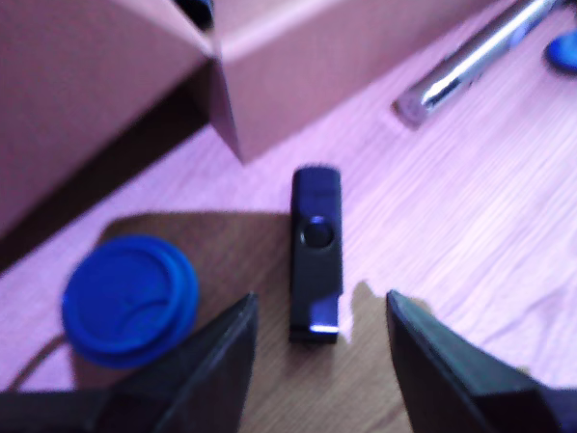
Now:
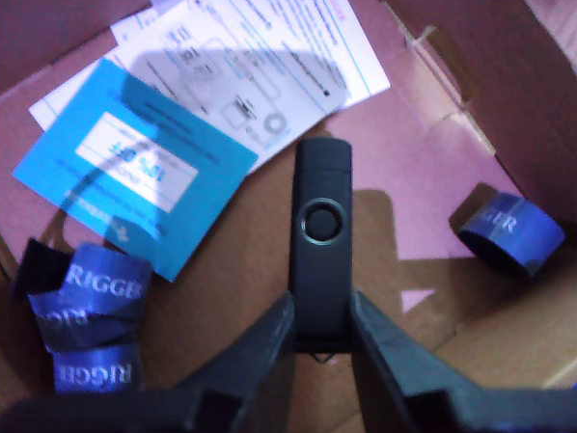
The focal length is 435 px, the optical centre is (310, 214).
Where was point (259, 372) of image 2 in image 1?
on the gripper
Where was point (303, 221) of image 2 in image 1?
moved
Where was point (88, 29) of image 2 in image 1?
out of view
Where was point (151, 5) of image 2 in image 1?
out of view
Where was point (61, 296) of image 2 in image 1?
out of view
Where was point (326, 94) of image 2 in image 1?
out of view
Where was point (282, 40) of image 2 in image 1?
out of view
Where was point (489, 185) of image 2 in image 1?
out of view
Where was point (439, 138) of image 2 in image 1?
out of view
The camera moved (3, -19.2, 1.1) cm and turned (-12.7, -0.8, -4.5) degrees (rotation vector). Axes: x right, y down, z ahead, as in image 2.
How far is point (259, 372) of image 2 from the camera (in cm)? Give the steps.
Same point in image 1: it moves with the camera, so can't triangulate
Estimated depth ~ 8.7 cm
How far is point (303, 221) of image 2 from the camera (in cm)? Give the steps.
Same point in image 1: it moved, so can't triangulate
Estimated depth ~ 13.4 cm
